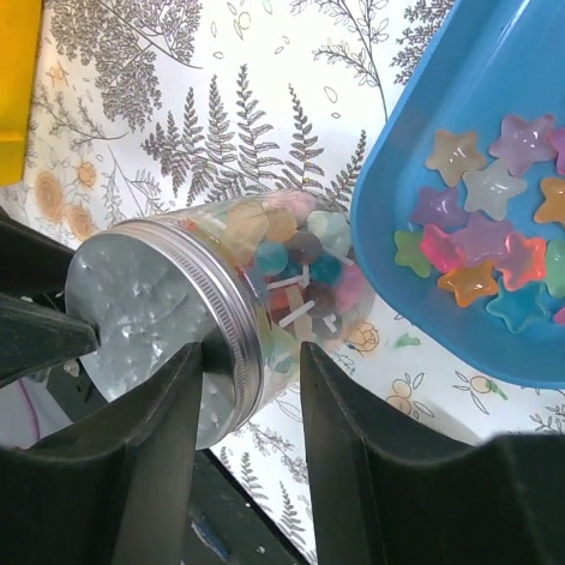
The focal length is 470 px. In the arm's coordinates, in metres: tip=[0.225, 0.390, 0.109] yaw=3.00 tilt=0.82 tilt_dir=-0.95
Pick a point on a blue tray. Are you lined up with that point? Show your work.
Blue tray: at (502, 56)
Spot straight below the gripper: (251, 353)
Offset right in the image: about 0.044 m
Offset up in the image: about 0.091 m
Image right, in the arm's axes = (cos(yaw), sin(yaw)) = (cos(3.00), sin(3.00)) = (-0.990, 0.141)
Image up, in the arm's axes = (-sin(yaw), cos(yaw)) = (-0.141, -0.990)
Move = offset right * image right + offset up * image up = 0.044 * (-0.990, 0.141) + 0.091 * (-0.141, -0.990) = (-0.056, -0.084) m
New position = tip + move = (0.225, 0.390) + (-0.056, -0.084) = (0.169, 0.306) m
Length of the move = sqrt((-0.056)^2 + (-0.084)^2) = 0.101 m
Lined up (within 0.02 m)? 0.101 >= 0.02, so no
